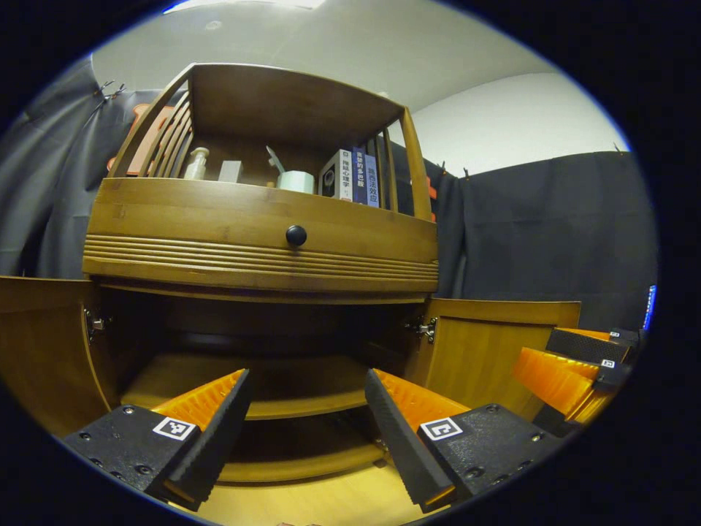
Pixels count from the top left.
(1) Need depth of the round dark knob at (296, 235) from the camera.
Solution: Measured from the camera, the round dark knob at (296, 235) is 25.8 centimetres away.
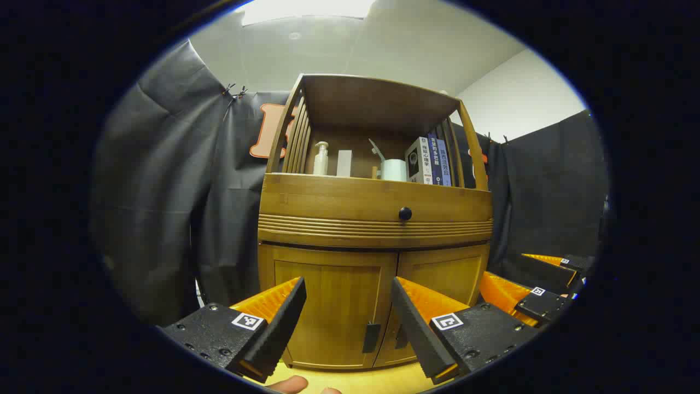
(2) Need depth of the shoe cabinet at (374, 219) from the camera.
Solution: Measured from the camera, the shoe cabinet at (374, 219) is 30.5 centimetres away.
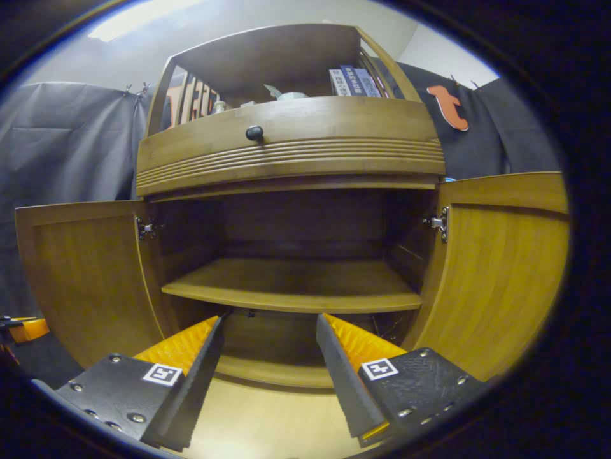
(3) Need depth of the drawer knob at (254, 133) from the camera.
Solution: Measured from the camera, the drawer knob at (254, 133) is 25.3 centimetres away.
